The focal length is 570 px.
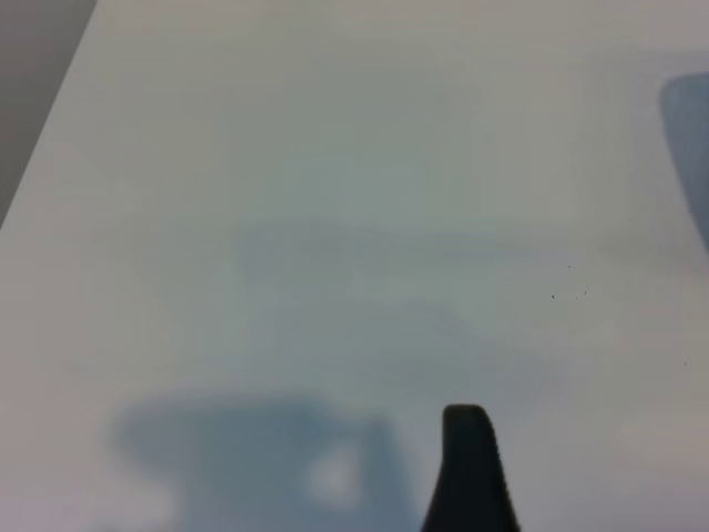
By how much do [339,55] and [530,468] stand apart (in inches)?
10.65

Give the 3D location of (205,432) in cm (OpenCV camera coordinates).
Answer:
(-6.8, 7.9, 24.9)

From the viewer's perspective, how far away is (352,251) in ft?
0.98

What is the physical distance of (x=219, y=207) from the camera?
1.024 feet

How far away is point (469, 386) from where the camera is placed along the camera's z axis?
0.855ft

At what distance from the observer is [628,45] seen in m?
0.38

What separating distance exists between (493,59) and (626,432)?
24.1cm

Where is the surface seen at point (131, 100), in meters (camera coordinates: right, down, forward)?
(-0.142, -0.093, 0.354)

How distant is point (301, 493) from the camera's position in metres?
0.24

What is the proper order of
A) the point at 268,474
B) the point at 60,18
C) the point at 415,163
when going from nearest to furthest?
the point at 268,474 → the point at 415,163 → the point at 60,18

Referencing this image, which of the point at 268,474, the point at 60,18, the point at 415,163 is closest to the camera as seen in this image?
the point at 268,474

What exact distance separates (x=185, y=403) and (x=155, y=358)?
1.08 inches

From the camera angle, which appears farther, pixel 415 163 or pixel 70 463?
pixel 415 163

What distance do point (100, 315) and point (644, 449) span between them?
0.26 meters

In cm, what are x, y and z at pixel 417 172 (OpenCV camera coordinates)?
(3.2, -4.5, 32.5)

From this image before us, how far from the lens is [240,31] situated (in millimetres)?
388

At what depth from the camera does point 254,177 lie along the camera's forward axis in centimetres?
32.3

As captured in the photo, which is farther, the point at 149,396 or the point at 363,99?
the point at 363,99

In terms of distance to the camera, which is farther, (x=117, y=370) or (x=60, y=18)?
(x=60, y=18)

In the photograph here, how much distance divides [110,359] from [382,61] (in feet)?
0.79

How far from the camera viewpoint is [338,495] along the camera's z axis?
9.30 inches

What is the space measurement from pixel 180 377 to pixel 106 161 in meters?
0.14

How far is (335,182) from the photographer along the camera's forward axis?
12.67 inches
